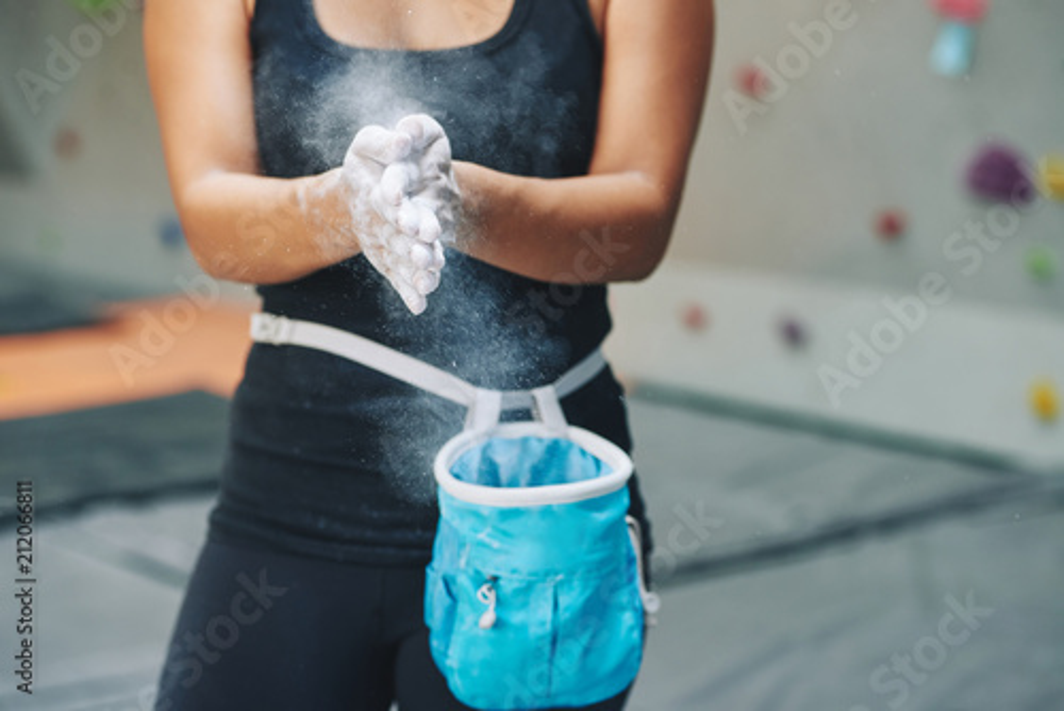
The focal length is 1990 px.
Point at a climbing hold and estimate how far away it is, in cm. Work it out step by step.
Location: (1001, 175)
Opposite edges: (973, 158), (1033, 196)
Span in the image = √((1033 - 973)² + (196 - 158)²) = 71 px
Physical span ≈ 17.4 cm
Depth = focal length × physical span / span in the image = 1990 × 17.4 / 71 = 487.7 cm
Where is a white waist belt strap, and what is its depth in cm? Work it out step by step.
Location: (422, 369)
Opposite edges: (252, 326), (567, 394)
Span in the image = √((567 - 252)² + (394 - 326)²) = 322 px
Physical span ≈ 31.0 cm
Depth = focal length × physical span / span in the image = 1990 × 31.0 / 322 = 191.6 cm
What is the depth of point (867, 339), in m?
5.283
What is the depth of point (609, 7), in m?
1.925
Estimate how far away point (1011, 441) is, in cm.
517.8
